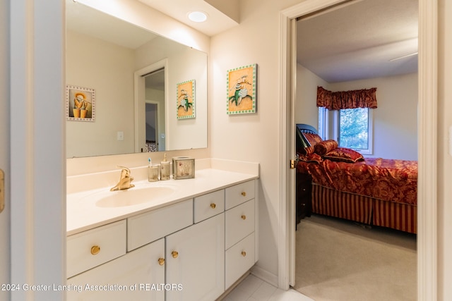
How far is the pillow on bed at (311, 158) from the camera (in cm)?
308.6
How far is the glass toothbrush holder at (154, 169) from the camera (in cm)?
156.0
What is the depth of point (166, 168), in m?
1.620
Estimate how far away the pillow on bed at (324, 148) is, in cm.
318.0
